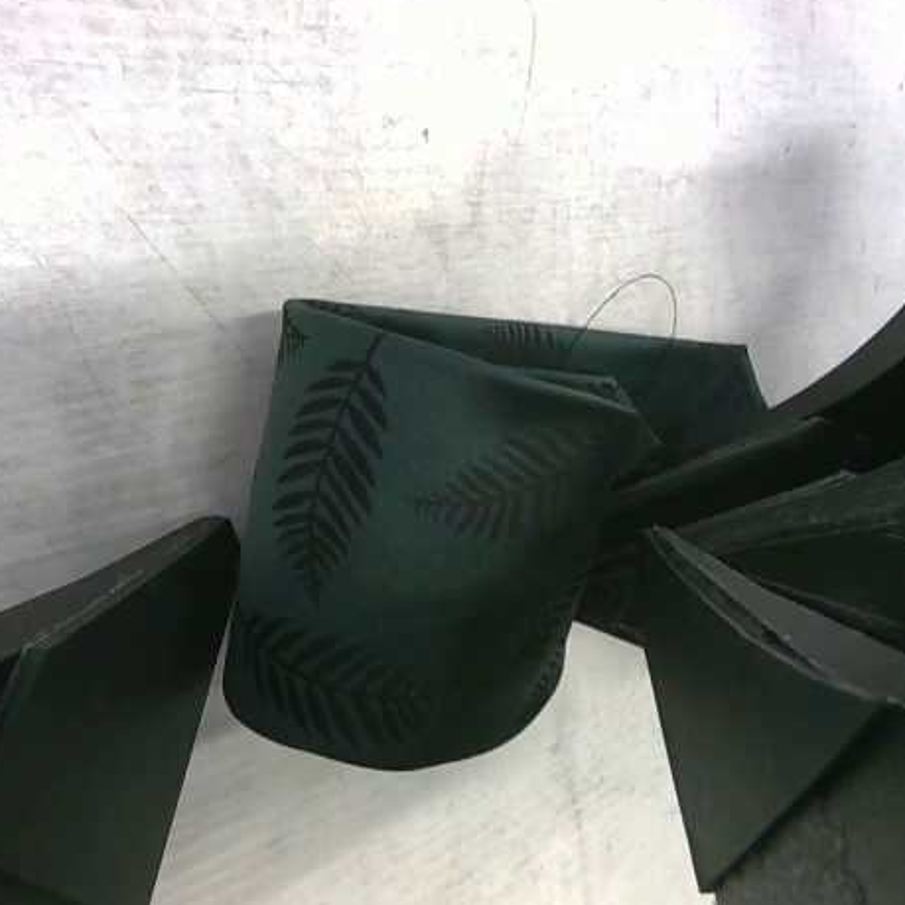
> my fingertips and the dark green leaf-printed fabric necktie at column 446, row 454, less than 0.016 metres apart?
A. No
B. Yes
A
